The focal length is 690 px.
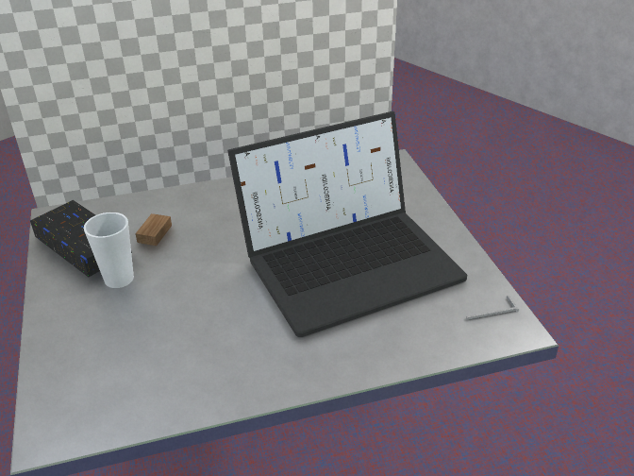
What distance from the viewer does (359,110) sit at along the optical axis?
1.529 metres

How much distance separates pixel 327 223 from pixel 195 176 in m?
0.425

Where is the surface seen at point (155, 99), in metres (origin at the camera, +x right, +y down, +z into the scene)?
(-0.324, -0.276, 1.385)

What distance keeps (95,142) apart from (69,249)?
0.327m

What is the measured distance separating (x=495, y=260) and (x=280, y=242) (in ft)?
5.397

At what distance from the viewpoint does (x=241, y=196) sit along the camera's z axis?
1.137 metres

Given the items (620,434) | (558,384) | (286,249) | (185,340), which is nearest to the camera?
(185,340)

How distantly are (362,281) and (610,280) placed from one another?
1752 mm

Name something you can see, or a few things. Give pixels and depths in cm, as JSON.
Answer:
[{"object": "cup", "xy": [111, 247], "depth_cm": 107.4}, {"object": "hex key", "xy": [495, 312], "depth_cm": 106.5}, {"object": "block", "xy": [153, 229], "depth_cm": 122.5}, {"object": "laptop", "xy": [335, 224], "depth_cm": 122.0}]

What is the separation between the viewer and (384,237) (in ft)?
3.967

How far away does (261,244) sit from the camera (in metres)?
1.173

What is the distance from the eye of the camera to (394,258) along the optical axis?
1162 millimetres

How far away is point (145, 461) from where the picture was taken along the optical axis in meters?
1.955

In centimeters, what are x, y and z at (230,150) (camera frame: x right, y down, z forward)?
(-13.8, -14.0, 110.9)

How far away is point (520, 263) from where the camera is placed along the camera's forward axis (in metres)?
2.635

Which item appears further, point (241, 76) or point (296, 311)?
point (241, 76)

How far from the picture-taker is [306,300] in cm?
108.3

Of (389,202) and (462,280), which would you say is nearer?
(462,280)
